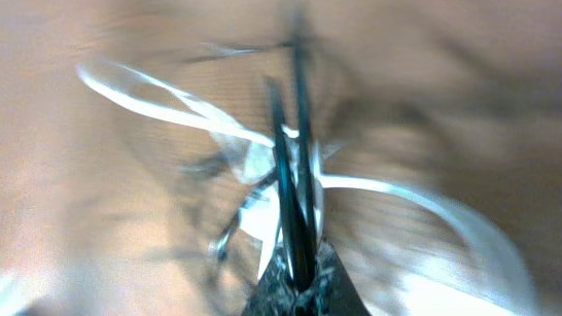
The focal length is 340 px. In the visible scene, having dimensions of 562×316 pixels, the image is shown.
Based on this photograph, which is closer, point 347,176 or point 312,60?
point 347,176

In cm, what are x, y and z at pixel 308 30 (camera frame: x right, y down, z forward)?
(1.5, -7.1, 18.6)

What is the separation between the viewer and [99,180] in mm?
405

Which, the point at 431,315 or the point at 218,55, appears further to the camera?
the point at 218,55

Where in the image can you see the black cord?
[258, 187]

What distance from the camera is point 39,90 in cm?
75.0

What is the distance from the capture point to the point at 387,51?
14.9 centimetres

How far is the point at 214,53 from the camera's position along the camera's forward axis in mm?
253

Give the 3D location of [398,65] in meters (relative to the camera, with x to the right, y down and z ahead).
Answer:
(0.052, -0.041, 0.144)

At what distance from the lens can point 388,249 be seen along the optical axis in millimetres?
137

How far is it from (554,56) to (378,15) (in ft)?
0.24

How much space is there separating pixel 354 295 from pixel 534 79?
9.7 centimetres

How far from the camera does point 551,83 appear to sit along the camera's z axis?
0.341 feet

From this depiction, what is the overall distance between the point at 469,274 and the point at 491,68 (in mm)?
75

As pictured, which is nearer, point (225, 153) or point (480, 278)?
point (480, 278)

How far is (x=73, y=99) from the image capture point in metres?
0.53

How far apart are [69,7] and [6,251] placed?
557mm

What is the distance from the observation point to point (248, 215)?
0.692 ft
